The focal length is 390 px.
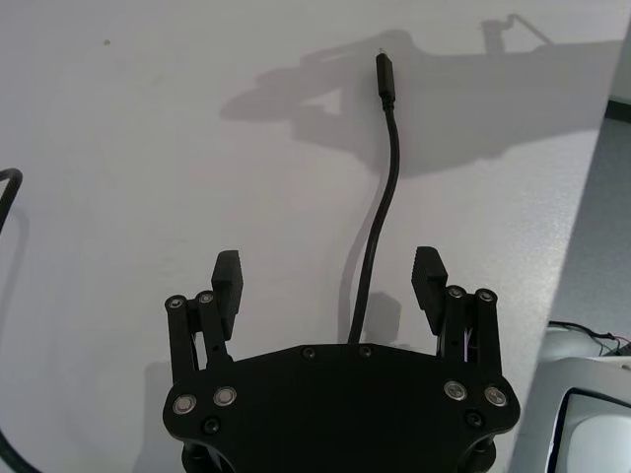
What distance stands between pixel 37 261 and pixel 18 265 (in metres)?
0.015

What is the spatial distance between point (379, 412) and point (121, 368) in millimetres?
192

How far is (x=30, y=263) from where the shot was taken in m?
0.272

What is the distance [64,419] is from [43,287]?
93mm

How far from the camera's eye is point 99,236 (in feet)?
0.886

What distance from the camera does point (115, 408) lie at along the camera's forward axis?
222 millimetres

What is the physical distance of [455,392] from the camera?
10.6 centimetres

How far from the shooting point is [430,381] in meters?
0.109

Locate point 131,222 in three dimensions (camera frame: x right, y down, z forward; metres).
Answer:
(-0.127, -0.011, 0.269)

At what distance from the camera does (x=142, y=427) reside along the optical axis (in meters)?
0.216

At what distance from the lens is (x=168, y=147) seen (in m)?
0.289

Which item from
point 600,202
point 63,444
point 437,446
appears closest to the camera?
point 437,446

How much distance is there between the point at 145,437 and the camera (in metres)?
0.213

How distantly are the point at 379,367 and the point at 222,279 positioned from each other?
0.076 m

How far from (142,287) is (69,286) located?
55mm

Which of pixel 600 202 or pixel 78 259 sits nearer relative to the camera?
pixel 78 259

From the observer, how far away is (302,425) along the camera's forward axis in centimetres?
9.9

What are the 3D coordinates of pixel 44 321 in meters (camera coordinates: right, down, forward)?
(-0.177, 0.055, 0.253)

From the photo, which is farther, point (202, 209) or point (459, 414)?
point (202, 209)

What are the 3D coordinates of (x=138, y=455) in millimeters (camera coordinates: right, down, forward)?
(-96, 118, 209)

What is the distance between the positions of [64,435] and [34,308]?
0.090m

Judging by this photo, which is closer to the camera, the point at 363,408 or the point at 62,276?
the point at 363,408

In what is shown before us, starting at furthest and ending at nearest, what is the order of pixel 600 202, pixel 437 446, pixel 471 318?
pixel 600 202 → pixel 471 318 → pixel 437 446
